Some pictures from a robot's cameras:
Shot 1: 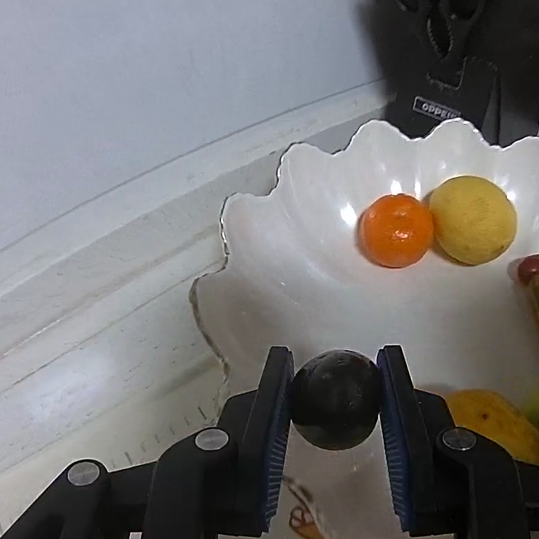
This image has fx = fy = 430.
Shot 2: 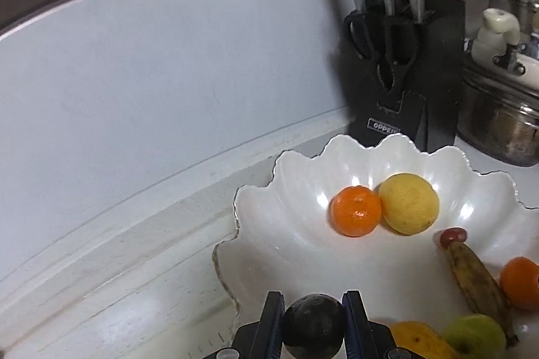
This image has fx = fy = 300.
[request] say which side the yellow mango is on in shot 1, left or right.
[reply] Right.
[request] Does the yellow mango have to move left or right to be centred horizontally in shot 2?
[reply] Left.
